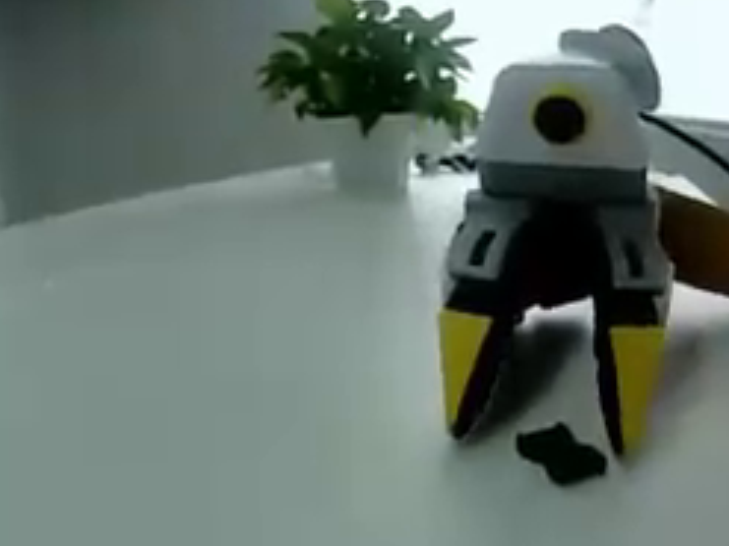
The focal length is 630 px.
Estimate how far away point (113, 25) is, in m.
2.588
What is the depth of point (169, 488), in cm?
19.8
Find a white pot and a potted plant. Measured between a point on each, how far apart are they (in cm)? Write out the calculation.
White pot: pixel (370, 160), depth ≈ 95.4 cm
Potted plant: pixel (379, 72), depth ≈ 92.5 cm
Difference in the image plane ≈ 14.5 cm
Depth difference = 95.4 − 92.5 = 2.9 cm
Distance = √(difference in the image plane² + depth difference²) = √(14.5² + 2.9²) = 14.8 cm
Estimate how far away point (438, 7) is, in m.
2.206
